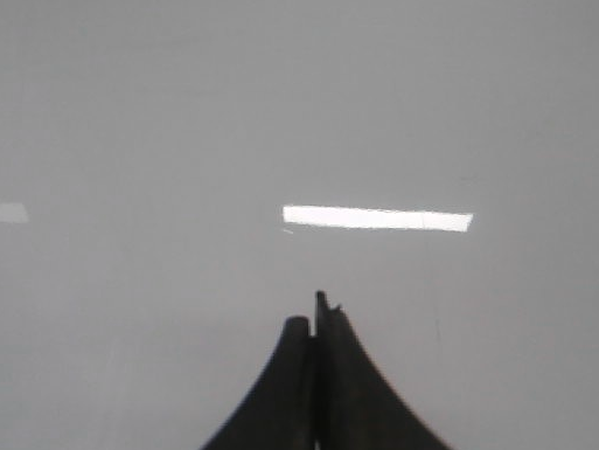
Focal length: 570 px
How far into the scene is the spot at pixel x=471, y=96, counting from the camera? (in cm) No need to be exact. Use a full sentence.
The z-distance from the camera to the spot at pixel x=471, y=96 is 37 centimetres.
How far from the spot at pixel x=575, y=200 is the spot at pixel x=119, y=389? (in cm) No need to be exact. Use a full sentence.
The spot at pixel x=575, y=200 lies at a distance from the spot at pixel x=119, y=389 of about 31 centimetres.
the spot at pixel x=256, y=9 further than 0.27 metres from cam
yes
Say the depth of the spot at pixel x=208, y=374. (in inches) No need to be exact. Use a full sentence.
Looking through the camera, the spot at pixel x=208, y=374 is about 14 inches away.
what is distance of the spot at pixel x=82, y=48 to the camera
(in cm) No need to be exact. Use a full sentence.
The camera sees the spot at pixel x=82, y=48 at a depth of 39 centimetres.
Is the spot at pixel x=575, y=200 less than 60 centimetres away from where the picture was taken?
yes
